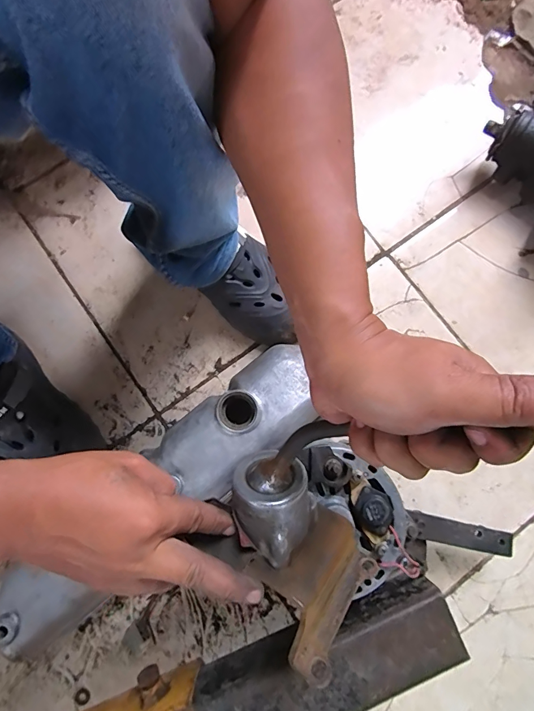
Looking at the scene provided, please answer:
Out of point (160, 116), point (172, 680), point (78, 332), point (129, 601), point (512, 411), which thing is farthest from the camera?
point (78, 332)

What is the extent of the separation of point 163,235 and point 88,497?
23.4 centimetres

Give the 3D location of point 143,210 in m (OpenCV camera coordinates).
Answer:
(-0.123, -0.144, 0.384)

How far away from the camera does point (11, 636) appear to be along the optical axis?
0.40 m

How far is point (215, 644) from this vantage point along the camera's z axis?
470 millimetres

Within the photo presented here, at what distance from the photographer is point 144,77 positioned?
0.606 feet

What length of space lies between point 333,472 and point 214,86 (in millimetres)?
306

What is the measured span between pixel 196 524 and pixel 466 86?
745 millimetres

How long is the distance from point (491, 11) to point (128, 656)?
1.08 meters

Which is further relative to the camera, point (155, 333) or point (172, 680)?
point (155, 333)

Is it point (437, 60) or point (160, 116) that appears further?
point (437, 60)

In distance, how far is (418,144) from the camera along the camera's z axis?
601mm

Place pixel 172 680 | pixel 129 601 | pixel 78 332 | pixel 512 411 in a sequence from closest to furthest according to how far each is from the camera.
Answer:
pixel 512 411
pixel 172 680
pixel 129 601
pixel 78 332

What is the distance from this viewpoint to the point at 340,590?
0.32 metres

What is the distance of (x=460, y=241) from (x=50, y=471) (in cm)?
58.3

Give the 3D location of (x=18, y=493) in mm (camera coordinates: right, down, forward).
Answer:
(-142, 79, 221)

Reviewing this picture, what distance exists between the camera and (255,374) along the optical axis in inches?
18.43

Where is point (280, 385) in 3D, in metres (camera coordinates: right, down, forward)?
(0.016, 0.035, 0.457)

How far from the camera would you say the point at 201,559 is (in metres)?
0.25

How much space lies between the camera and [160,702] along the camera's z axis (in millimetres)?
331

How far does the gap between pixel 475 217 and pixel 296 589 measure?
22.09 inches

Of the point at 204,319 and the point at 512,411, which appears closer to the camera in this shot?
the point at 512,411

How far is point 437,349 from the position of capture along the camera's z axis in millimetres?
187
